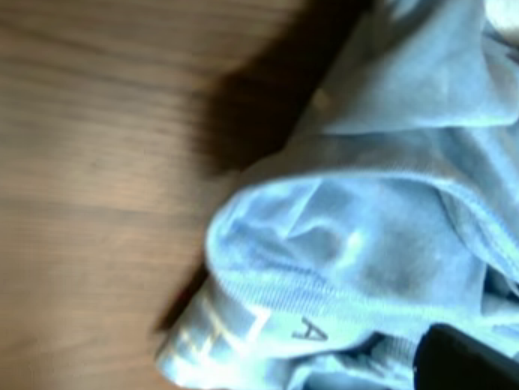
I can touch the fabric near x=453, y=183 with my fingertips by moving 72 millimeters to the right, 10 millimeters up and 46 millimeters forward.
